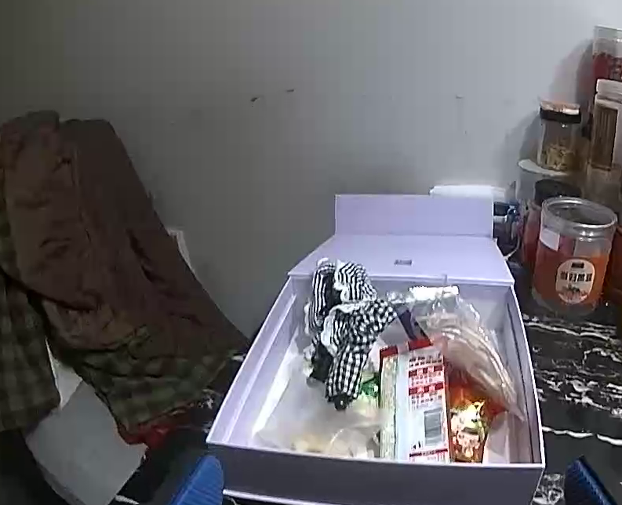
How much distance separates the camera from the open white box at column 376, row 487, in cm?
Estimated at 28.1cm.

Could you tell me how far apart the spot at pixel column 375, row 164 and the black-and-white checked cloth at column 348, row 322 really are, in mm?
Just about 431mm.

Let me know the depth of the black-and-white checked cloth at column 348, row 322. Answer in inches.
It's about 15.1in away.

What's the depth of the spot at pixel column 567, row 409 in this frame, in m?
Depth: 0.350m.

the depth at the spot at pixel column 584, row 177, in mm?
Roughly 547mm.

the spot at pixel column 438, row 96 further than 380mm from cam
yes

